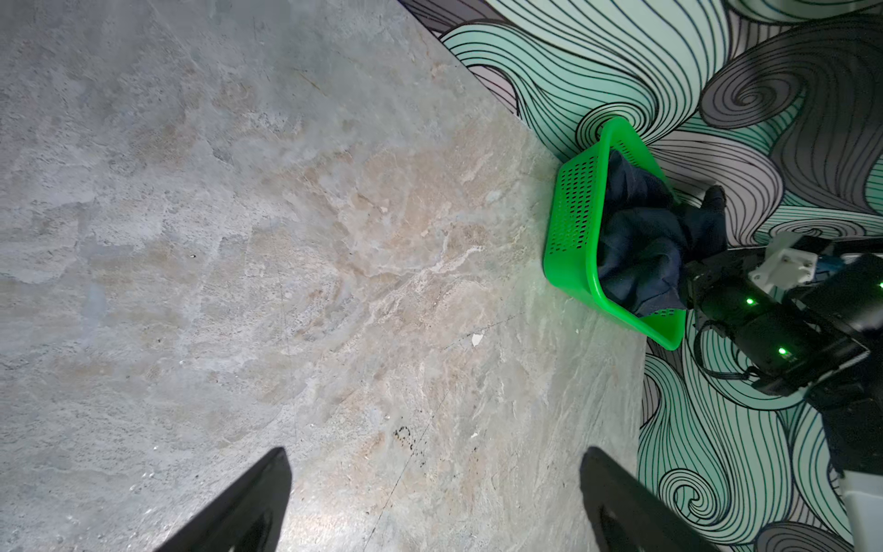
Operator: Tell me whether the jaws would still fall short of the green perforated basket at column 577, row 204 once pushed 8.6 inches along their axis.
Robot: yes
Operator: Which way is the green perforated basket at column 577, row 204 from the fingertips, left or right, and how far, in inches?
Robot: 7.9 to the right
